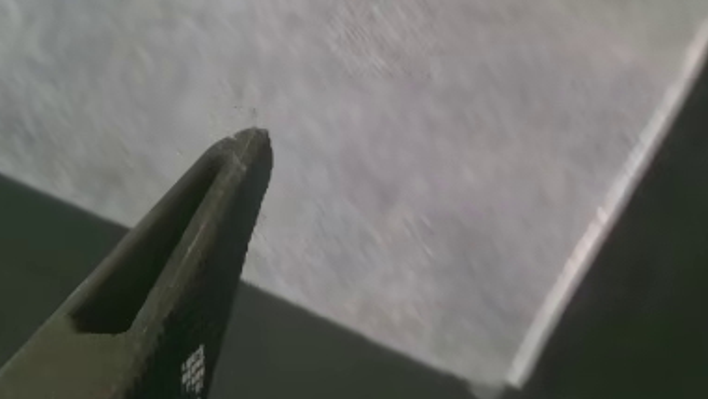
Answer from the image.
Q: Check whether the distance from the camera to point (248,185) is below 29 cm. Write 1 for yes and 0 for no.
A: 1
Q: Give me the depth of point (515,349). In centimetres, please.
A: I'd estimate 26.2 cm.
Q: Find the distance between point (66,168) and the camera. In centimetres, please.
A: Approximately 26.6 cm.
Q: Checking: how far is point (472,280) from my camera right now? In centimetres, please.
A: Somewhere near 25.6 cm.
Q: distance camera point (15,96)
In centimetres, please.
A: Maybe 26.1 cm.
